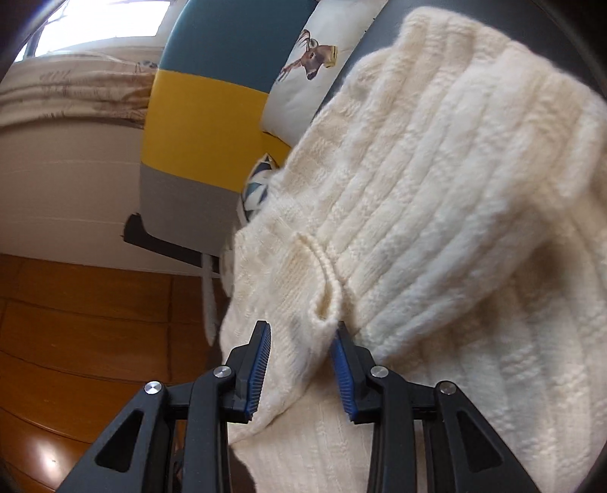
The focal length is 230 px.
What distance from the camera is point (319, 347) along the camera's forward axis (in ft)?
0.373

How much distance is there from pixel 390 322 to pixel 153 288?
1.651m

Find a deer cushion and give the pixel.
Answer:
(311, 57)

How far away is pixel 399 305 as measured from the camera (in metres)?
0.091

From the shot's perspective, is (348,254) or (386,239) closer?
(386,239)

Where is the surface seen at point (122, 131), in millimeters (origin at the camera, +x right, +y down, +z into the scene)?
(-809, -608, 704)

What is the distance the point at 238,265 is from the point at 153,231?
0.933 m

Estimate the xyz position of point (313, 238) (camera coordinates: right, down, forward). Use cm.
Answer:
(1.0, -1.7, 15.5)

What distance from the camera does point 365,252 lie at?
11.2 centimetres

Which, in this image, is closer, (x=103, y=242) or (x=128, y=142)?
(x=128, y=142)

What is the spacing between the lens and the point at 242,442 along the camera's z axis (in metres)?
0.238

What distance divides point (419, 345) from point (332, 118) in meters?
0.159

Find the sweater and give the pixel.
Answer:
(436, 197)

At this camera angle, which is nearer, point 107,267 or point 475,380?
point 475,380

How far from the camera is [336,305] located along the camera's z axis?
0.114m

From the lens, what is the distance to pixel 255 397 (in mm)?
73

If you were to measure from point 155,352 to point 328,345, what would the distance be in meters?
1.384

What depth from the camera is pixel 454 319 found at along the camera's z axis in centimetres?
7.5

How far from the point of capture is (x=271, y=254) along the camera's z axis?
0.718 feet
